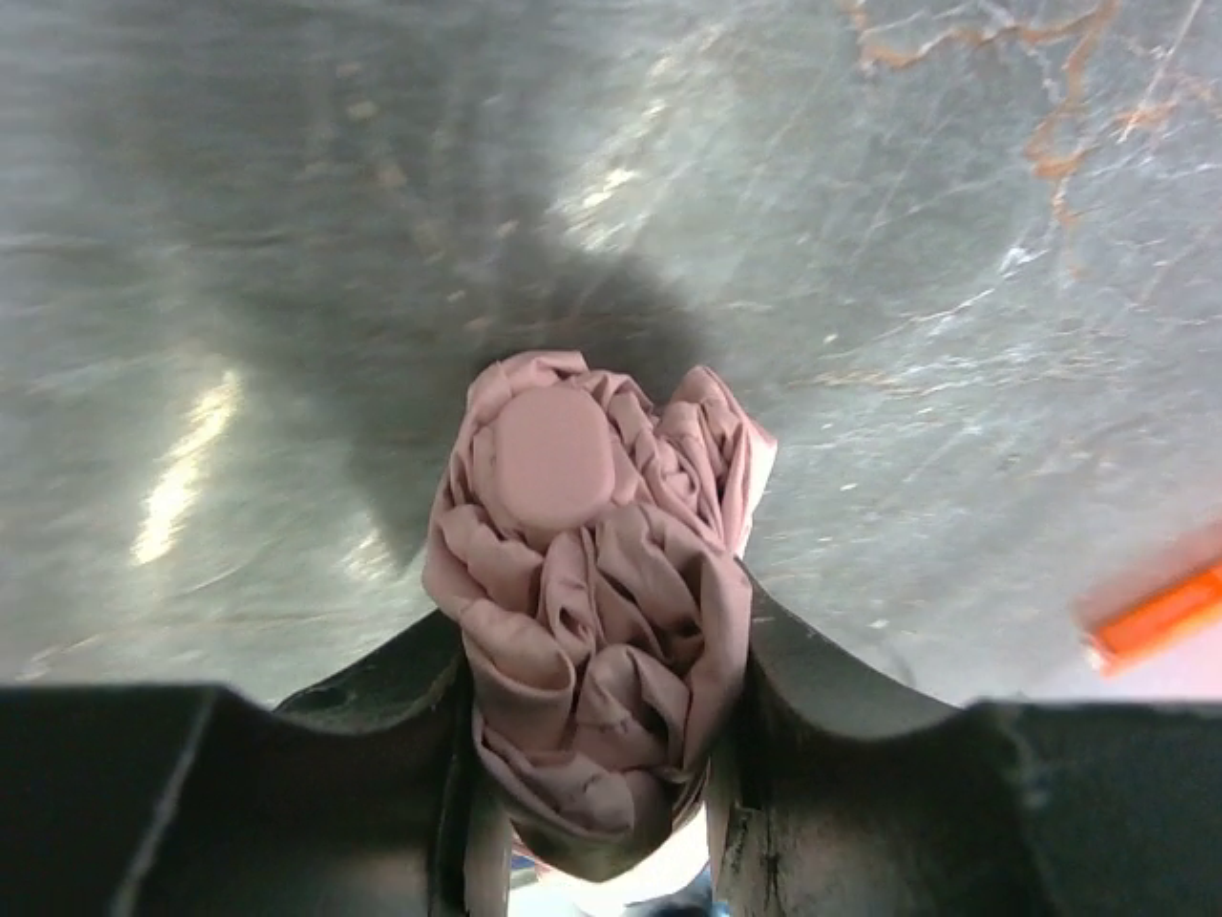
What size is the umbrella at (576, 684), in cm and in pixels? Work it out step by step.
Real size ≈ 6.6 cm
Edge pixels: (553, 864), (616, 375)
Size in the image = √((616 - 553)² + (864 - 375)²) = 493 px
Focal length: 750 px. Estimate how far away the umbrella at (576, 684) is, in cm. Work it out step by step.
Distance = focal length × real size / size in the image = 750 × 6.6 / 493 = 10.0 cm
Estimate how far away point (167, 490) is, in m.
0.111
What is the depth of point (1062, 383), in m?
0.198
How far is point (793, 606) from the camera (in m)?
0.244
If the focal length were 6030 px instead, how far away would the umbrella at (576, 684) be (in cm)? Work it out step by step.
Distance = focal length × real size / size in the image = 6030 × 6.6 / 493 = 80.7 cm
